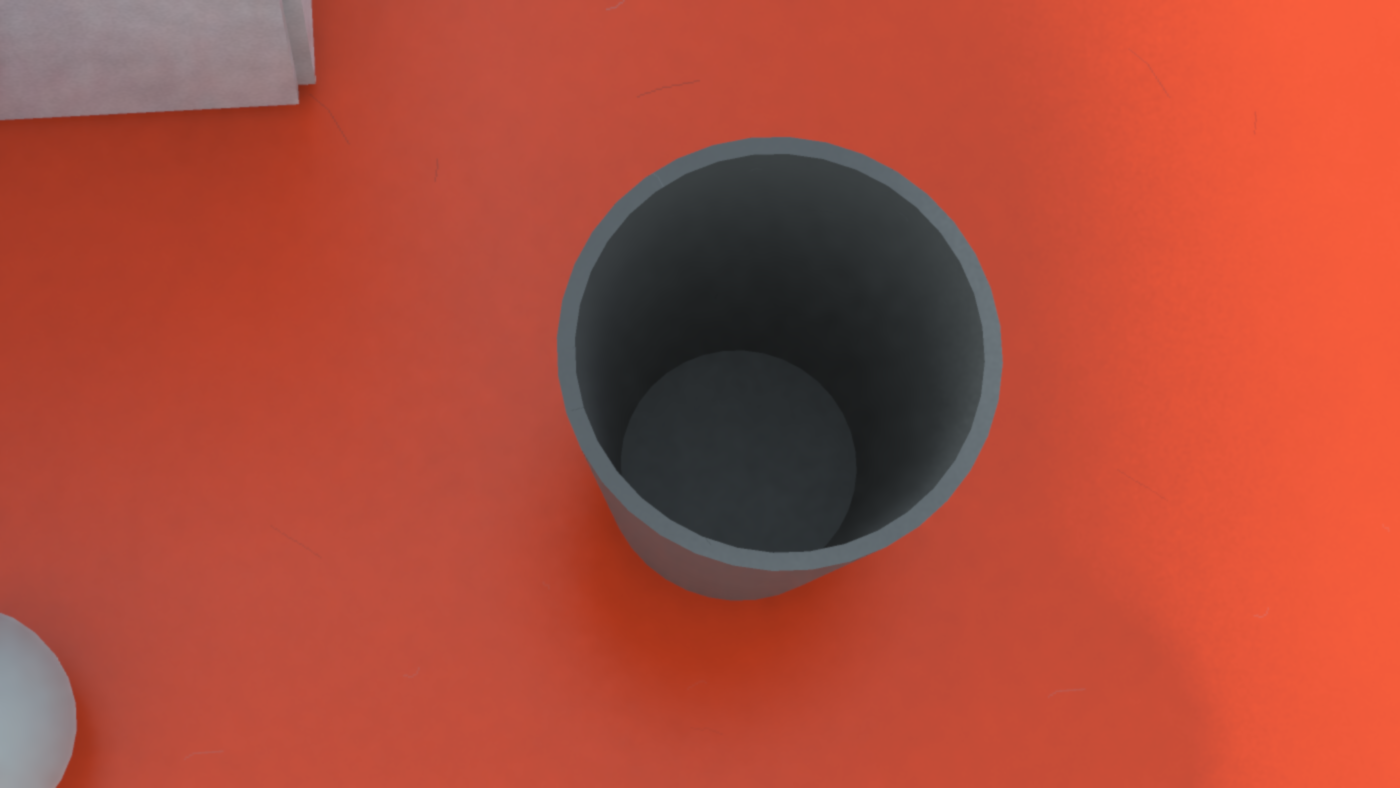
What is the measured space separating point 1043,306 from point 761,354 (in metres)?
0.06

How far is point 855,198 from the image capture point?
537 mm

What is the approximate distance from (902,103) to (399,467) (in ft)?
0.41

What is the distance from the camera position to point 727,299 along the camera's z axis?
23.15 inches

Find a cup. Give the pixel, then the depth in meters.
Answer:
[776,363], 0.614 meters

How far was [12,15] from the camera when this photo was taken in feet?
1.85

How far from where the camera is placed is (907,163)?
0.63m

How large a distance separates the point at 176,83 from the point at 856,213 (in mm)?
145

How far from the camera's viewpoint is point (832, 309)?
22.91 inches

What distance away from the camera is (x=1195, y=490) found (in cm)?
61.8

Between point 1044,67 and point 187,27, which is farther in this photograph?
point 1044,67

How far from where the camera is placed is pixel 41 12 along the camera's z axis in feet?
1.85

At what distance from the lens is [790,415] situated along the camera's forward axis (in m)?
0.61

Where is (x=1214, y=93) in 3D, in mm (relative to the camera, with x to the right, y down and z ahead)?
(104, -61, 637)

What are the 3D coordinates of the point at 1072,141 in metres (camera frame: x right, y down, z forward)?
(0.075, -0.051, 0.633)

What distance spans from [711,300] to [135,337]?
11.5 centimetres

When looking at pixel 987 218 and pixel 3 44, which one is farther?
pixel 987 218
